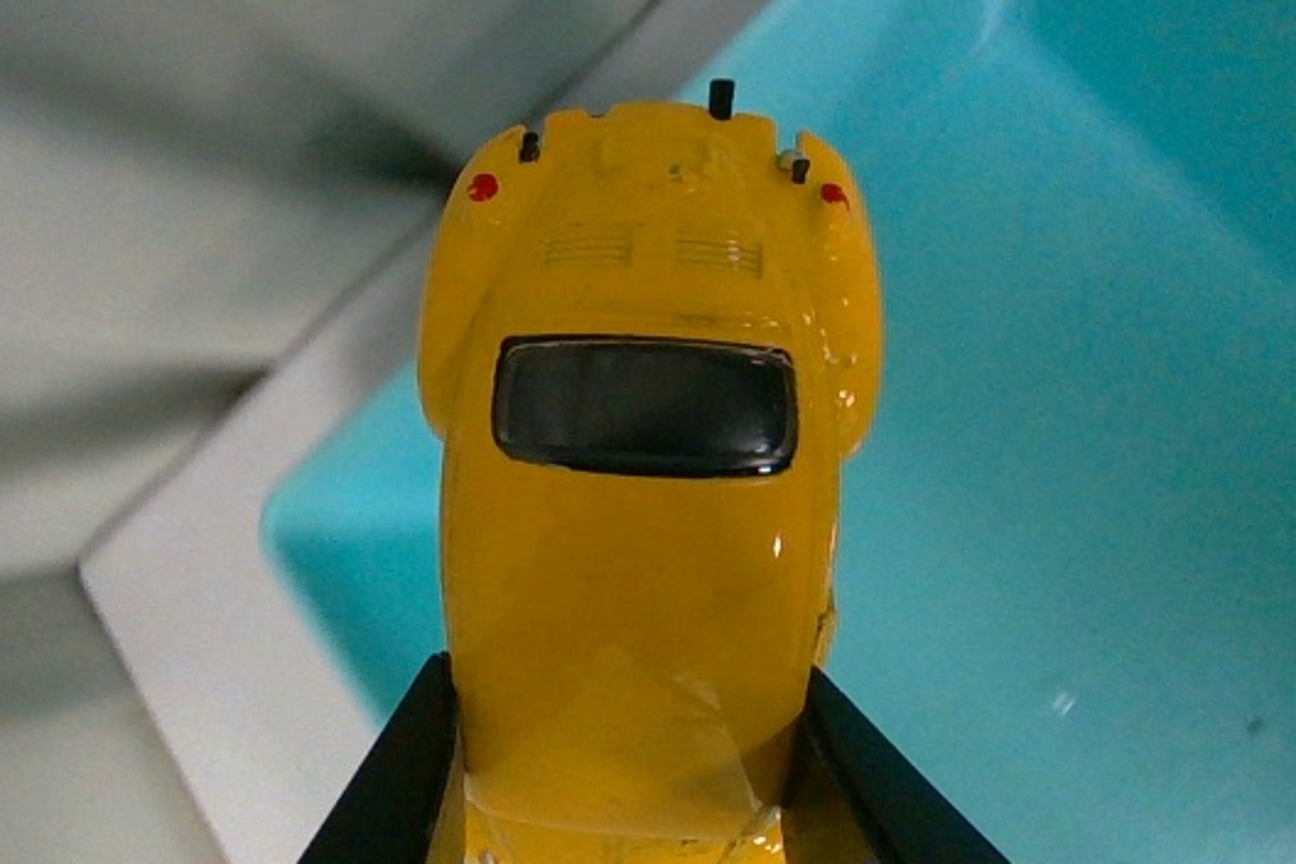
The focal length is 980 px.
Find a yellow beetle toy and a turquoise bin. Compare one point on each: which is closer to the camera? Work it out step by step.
Yellow beetle toy: pixel (639, 524), depth ≈ 8.6 cm
Turquoise bin: pixel (1056, 423), depth ≈ 26.3 cm
Comparison: 8.6 < 26.3
Answer: yellow beetle toy
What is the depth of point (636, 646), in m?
0.087
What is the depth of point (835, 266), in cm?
9.1
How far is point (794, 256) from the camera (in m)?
0.090
